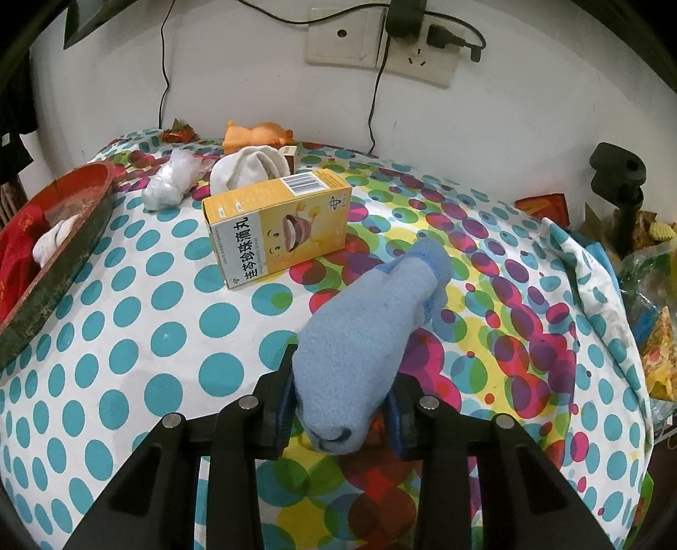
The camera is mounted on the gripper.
width of the light blue sock in scene: 36 mm
the orange toy at (x=271, y=134) to the light blue sock at (x=349, y=354) straight line: 255 mm
